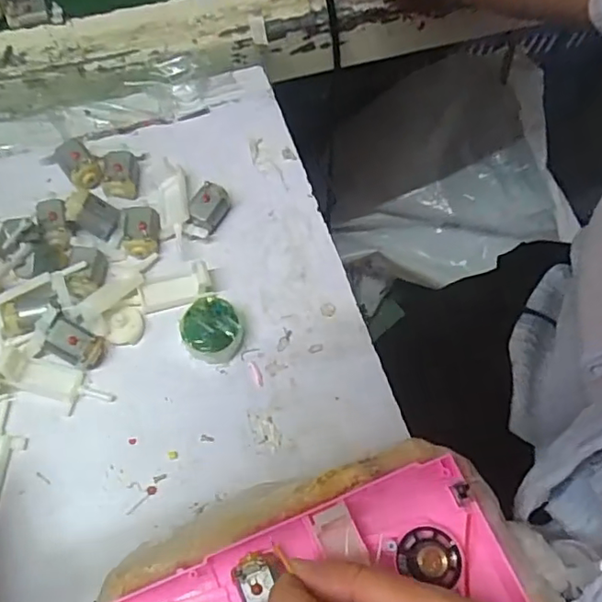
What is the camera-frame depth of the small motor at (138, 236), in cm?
33.3
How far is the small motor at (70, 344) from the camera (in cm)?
30.5
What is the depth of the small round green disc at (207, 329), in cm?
31.4
